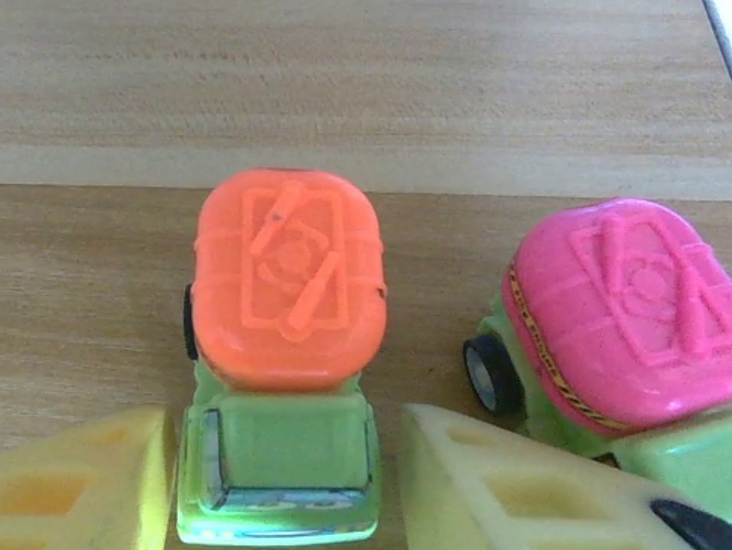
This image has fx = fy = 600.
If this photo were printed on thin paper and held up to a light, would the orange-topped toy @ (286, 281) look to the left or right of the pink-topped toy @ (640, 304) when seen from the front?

left

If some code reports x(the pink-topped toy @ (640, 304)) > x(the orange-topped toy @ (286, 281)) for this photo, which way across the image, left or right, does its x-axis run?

right

